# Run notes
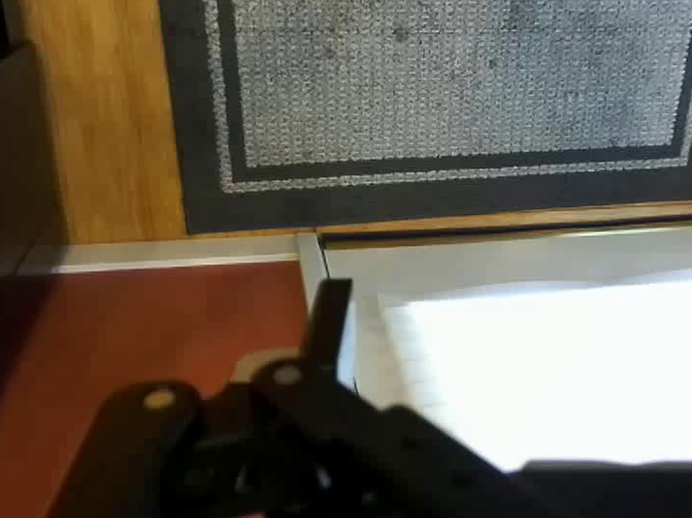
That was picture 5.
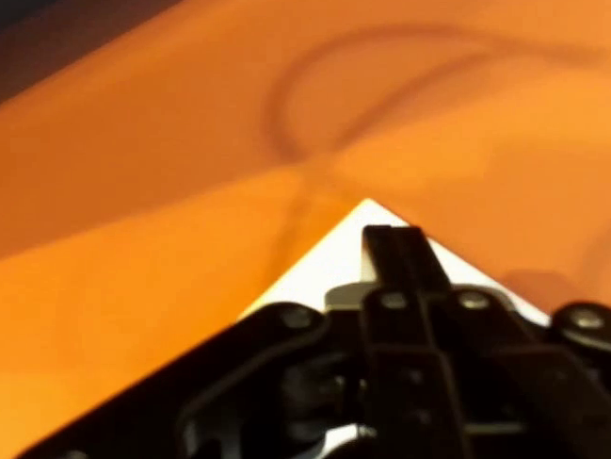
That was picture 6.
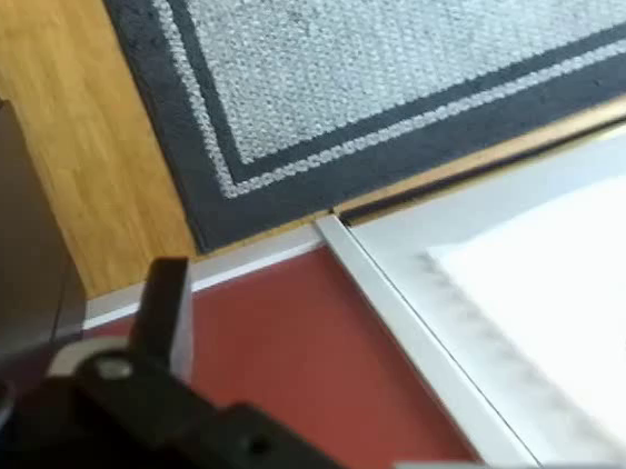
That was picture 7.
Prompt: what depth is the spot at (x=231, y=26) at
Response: Roughly 137 cm

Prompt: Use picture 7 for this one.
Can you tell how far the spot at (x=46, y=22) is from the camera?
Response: Roughly 129 cm

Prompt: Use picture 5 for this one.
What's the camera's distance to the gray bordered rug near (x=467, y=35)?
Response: Roughly 135 cm

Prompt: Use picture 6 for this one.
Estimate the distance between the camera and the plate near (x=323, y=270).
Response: Roughly 23 cm

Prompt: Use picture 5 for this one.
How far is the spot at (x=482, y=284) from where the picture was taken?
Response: Roughly 135 cm

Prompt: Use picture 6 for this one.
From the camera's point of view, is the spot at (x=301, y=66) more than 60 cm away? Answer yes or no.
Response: No

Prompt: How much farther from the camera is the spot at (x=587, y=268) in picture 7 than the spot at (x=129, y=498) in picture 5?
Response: 106 cm

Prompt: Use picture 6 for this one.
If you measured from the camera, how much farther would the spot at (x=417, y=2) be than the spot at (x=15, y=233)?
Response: Roughly 10 cm

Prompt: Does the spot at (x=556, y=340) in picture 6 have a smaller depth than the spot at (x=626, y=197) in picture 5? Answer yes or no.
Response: Yes

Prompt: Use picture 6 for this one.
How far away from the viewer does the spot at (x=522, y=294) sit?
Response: Roughly 23 cm

